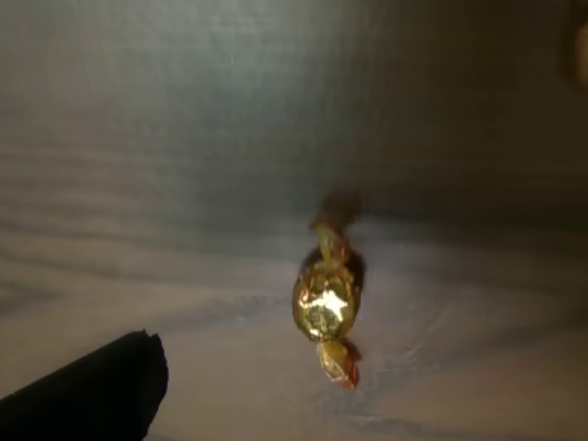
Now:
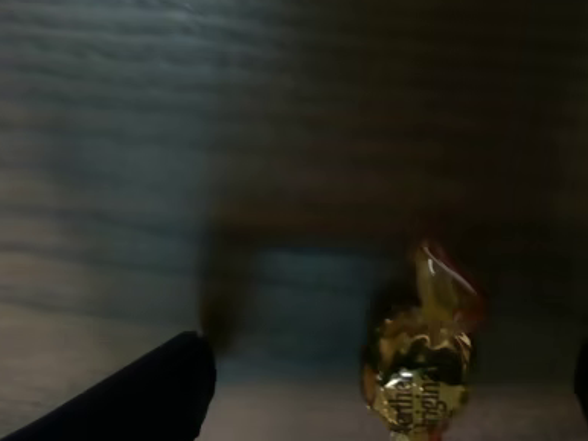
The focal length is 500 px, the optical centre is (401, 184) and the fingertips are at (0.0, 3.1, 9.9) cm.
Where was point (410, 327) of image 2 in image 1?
[317, 272]
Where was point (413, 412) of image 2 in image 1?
[321, 324]
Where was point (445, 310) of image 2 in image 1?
[334, 259]
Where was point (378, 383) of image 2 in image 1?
[301, 305]
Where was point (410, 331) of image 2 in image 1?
[316, 275]
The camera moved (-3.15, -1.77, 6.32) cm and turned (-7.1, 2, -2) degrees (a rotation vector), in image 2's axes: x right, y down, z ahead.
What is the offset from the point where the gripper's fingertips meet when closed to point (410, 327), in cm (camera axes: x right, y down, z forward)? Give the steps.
In image 1: (317, 272)
Lens distortion: small
Without the rotation = (317, 272) rotated by (7.1, -2, 2) degrees = (298, 206)
Shift in y = 206 - 327 = -121 px
Pixels from centre = 206 - 184 = 22 px
Depth = (focal length * move down - pixels from centre * move ahead) / shift = (500 * (-1.77) - 22 * 6.32) / (-121) = (-885 - 139.04) / (-121) = -1024.04 / (-121) = 8.5 cm
Right of the camera = (x - centre x) * depth / focal length = (410 - 401) * 8.5 / 500 = 0.2 cm
Down from the camera = (y - centre y) * depth / focal length = (327 - 184) * 8.5 / 500 = 2.4 cm
From the fingertips = (right, down, depth) - fingertips = (0.2, 2.4, 8.5) - (0.0, 3.1, 9.9) = (0.2, -0.7, -1.4) cm
Between the fingers? maybe
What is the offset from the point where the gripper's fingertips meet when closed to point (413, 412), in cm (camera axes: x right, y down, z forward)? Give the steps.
In image 1: (321, 324)
Lens distortion: small
Without the rotation = (321, 324) rotated by (7.1, -2, 2) degrees = (302, 257)
Shift in y = 257 - 412 = -155 px
Pixels from centre = 257 - 184 = 73 px
Depth = (focal length * move down - pixels from centre * move ahead) / shift = (500 * (-1.77) - 73 * 6.32) / (-155) = (-885 - 461.36) / (-155) = -1346.36 / (-155) = 8.7 cm
Right of the camera = (x - centre x) * depth / focal length = (413 - 401) * 8.7 / 500 = 0.2 cm
Down from the camera = (y - centre y) * depth / focal length = (412 - 184) * 8.7 / 500 = 4.0 cm
From the fingertips = (right, down, depth) - fingertips = (0.2, 4.0, 8.7) - (0.0, 3.1, 9.9) = (0.2, 0.9, -1.2) cm
Between the fingers? yes
